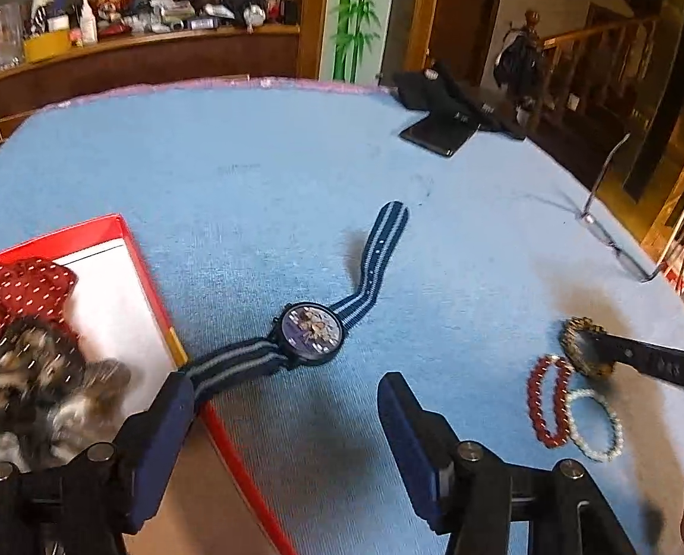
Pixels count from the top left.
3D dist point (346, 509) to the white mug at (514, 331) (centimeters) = not in frame
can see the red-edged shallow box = yes
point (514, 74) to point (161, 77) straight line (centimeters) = 264.0
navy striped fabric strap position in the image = (357, 305)
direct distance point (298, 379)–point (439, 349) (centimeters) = 9.4
